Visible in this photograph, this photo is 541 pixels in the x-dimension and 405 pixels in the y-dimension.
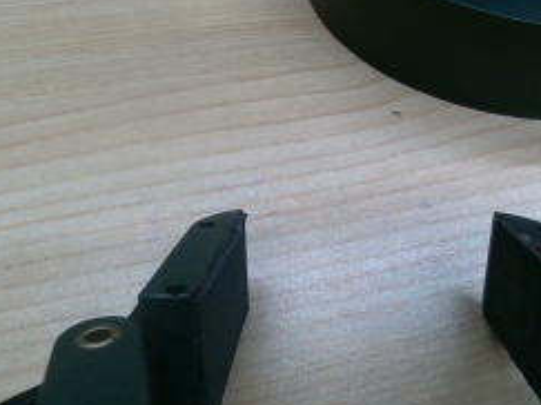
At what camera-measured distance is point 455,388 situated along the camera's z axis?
94 millimetres

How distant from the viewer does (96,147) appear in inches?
5.39

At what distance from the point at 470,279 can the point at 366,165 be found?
1.56 inches

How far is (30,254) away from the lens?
120 millimetres

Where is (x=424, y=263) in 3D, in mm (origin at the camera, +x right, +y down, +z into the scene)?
(36, 14, 110)

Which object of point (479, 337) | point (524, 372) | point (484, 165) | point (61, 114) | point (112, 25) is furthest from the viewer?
point (112, 25)

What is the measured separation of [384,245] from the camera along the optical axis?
0.371ft

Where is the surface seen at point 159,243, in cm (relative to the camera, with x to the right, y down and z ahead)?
(-2.6, 1.0, 11.9)

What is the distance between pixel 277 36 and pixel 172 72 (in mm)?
35

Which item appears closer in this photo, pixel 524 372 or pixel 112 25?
pixel 524 372

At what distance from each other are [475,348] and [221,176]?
7.4 cm

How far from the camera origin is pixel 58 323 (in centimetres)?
11.0

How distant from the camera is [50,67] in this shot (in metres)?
0.156

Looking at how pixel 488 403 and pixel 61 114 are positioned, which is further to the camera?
pixel 61 114

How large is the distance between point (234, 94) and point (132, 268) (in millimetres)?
59

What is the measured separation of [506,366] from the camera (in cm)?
9.5

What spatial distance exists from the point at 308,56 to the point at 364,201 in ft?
0.181

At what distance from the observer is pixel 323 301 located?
4.21 inches

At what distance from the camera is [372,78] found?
5.65 inches

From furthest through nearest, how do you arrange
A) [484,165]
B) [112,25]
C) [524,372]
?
1. [112,25]
2. [484,165]
3. [524,372]

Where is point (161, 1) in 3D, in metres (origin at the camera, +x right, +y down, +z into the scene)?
(-0.036, -0.068, 0.170)

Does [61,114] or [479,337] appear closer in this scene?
[479,337]

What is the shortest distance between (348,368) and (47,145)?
0.326 feet
